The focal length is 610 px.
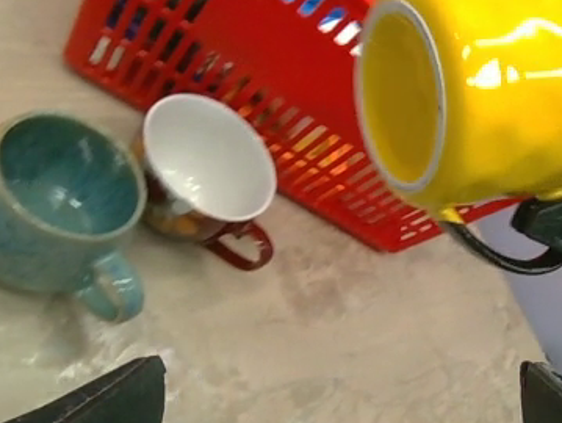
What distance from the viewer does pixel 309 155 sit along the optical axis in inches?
22.49

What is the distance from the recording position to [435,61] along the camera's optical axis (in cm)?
18.6

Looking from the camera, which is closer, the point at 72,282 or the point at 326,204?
the point at 72,282

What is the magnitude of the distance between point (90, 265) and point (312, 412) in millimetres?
234

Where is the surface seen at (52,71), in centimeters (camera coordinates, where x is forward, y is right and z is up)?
(54.0, -18.3, 11.2)

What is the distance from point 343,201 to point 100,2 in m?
0.274

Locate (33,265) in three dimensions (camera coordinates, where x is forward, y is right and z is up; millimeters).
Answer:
(388, -146, -33)

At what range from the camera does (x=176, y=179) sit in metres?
0.523

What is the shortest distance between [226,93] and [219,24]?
7.3 centimetres

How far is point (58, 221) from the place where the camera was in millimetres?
462

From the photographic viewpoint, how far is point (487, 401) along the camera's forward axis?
669 mm

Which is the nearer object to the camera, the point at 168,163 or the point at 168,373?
the point at 168,373

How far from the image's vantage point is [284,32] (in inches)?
18.28

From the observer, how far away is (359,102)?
239 millimetres

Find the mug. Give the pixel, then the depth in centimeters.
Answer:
(511, 77), 18.1 centimeters

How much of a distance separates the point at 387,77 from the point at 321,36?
0.820ft

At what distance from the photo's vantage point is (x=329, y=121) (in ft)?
1.733

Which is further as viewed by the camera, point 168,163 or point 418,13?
point 168,163
